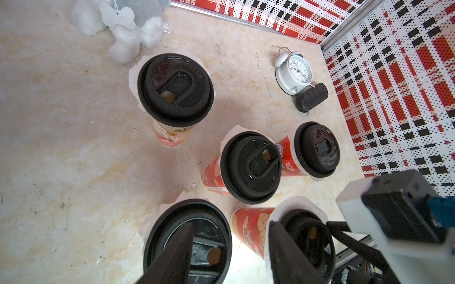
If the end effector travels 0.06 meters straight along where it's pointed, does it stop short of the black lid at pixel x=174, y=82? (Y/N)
Y
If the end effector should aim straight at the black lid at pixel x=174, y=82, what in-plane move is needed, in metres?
left: 0.064 and up: 0.061
